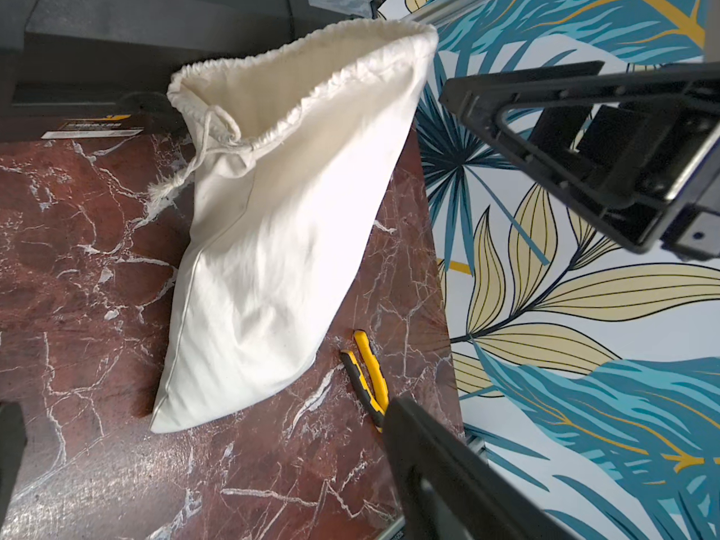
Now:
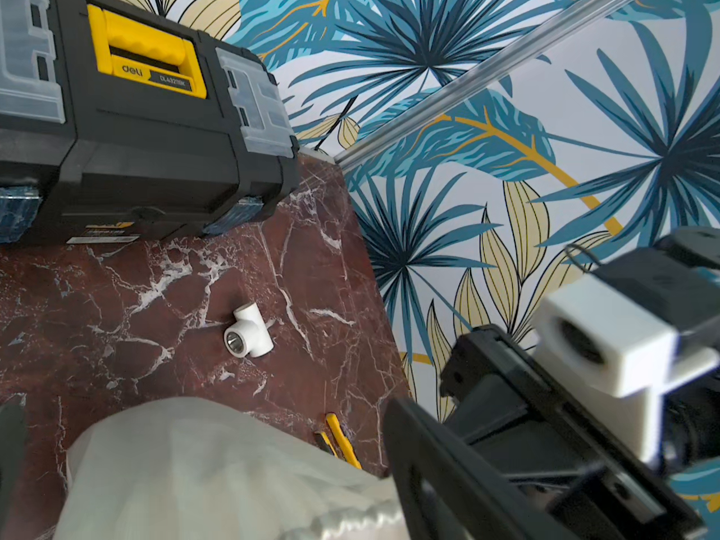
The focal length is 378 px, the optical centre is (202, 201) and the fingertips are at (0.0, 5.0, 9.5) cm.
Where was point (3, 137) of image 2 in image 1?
out of view
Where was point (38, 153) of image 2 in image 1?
out of view
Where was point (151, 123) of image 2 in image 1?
out of view
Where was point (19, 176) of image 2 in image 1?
out of view
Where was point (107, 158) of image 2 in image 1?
[70, 5]
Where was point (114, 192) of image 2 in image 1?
[96, 69]
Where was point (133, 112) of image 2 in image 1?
out of view
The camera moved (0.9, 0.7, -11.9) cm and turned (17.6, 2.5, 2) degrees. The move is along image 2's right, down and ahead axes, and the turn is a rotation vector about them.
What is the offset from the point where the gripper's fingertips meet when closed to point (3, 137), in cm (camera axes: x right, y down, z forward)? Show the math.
Same point in image 1: out of view, so can't triangulate
Depth by eye ≈ 24.4 cm
Right of the camera ≈ -12.9 cm
Down from the camera ≈ -3.9 cm
From the fingertips = (right, down, depth) − fingertips = (-12.9, -3.9, 24.4) − (0.0, 5.0, 9.5) = (-12.9, -8.9, 14.9) cm
If I closed now, would that point be between the fingertips? no
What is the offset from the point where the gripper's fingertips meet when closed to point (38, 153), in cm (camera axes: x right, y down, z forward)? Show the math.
Same point in image 1: out of view, so can't triangulate
Depth by eye ≈ 26.0 cm
Right of the camera ≈ -11.3 cm
Down from the camera ≈ -3.1 cm
From the fingertips = (right, down, depth) − fingertips = (-11.3, -3.1, 26.0) − (0.0, 5.0, 9.5) = (-11.3, -8.1, 16.5) cm
If I closed now, would that point be between the fingertips? no
